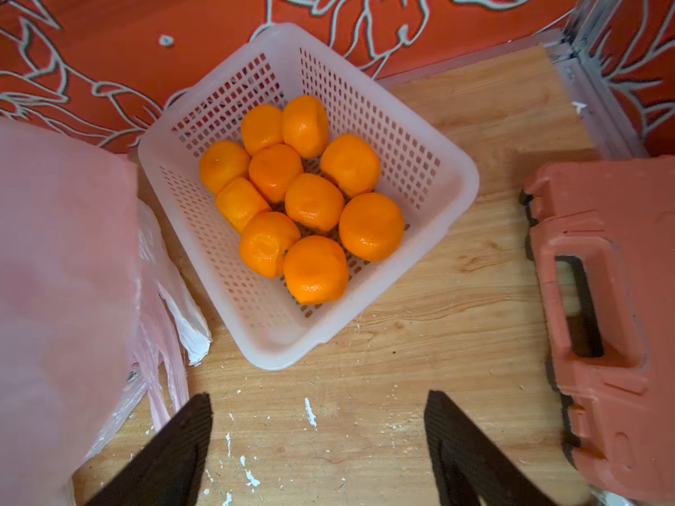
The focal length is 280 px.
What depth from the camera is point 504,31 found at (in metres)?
0.447

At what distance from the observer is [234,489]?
31.2 cm

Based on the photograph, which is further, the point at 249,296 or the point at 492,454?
the point at 249,296

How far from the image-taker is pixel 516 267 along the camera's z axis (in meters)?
0.329

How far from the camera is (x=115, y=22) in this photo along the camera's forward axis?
35.3 cm

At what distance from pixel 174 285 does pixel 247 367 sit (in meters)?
0.154

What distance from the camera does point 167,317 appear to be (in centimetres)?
37.2

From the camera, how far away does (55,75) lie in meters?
0.394

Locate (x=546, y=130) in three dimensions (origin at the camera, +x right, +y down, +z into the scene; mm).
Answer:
(267, -147, 380)

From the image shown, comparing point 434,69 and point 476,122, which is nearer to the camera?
point 476,122

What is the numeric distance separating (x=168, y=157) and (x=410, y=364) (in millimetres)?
404

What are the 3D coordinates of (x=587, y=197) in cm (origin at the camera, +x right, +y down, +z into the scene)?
(24.1, -5.0, 29.1)

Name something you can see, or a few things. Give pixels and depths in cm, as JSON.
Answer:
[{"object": "pale perforated basket", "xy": [427, 154], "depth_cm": 29.1}, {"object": "orange-red tool case", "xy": [646, 306], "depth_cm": 25.5}]

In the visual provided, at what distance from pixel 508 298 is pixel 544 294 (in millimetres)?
41

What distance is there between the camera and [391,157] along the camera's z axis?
1.120 ft

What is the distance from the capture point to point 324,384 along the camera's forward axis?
12.98 inches

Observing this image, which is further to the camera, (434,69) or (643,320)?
(434,69)

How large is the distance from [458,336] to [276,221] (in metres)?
0.236
